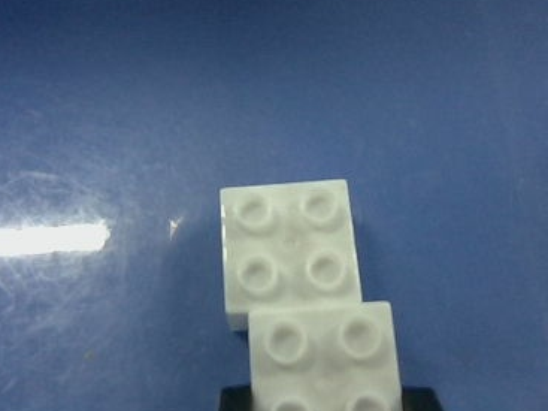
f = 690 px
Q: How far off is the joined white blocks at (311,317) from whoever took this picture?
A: 15.2cm
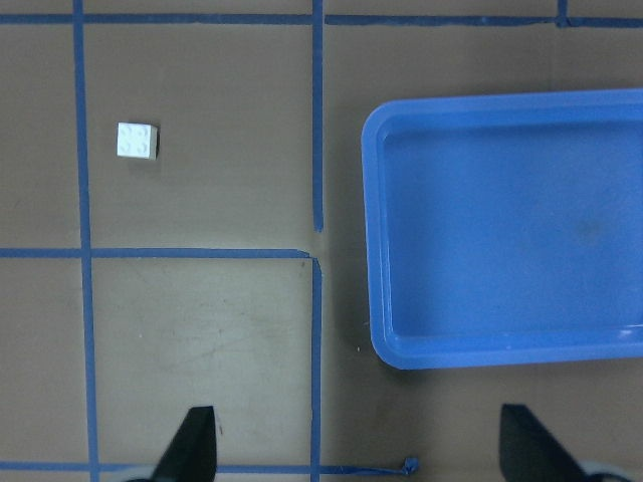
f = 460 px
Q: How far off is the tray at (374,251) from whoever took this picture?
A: 45.8cm
